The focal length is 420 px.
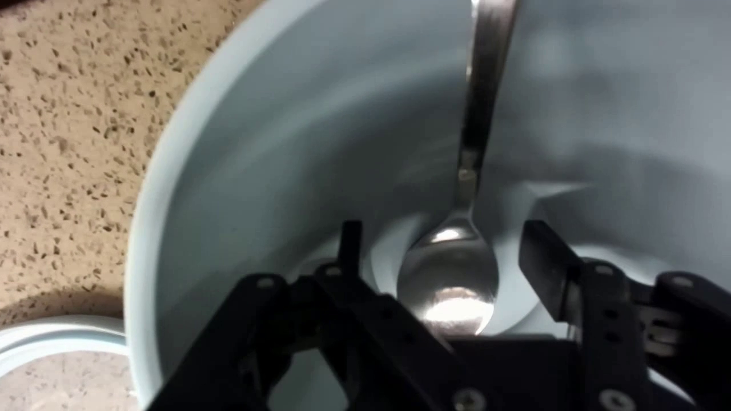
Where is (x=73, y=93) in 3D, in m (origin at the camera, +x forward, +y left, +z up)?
(0.179, 0.125, 0.048)

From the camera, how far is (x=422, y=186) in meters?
0.163

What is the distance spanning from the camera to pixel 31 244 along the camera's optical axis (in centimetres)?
18.7

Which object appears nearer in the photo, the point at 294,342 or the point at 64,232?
the point at 294,342

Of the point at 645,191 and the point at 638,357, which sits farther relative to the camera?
the point at 645,191

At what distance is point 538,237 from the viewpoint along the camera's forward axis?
153 mm

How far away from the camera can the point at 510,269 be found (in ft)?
0.571

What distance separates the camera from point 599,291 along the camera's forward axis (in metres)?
0.109

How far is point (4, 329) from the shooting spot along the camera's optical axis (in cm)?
17.6

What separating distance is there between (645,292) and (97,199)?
21.0 cm

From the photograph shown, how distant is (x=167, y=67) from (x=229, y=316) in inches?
4.90

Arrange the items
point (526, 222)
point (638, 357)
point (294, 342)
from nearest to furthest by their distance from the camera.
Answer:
1. point (638, 357)
2. point (294, 342)
3. point (526, 222)

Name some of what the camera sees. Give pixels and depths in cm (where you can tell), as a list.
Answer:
- metal spoon (450,269): 16.5 cm
- light blue bowl (146,229)

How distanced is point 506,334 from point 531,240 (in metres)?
0.047

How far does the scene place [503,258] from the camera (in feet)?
0.568

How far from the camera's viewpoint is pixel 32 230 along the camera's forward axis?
18.6cm

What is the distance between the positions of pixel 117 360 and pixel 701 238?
0.241 meters

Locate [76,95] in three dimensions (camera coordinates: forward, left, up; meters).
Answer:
(0.179, 0.124, 0.047)
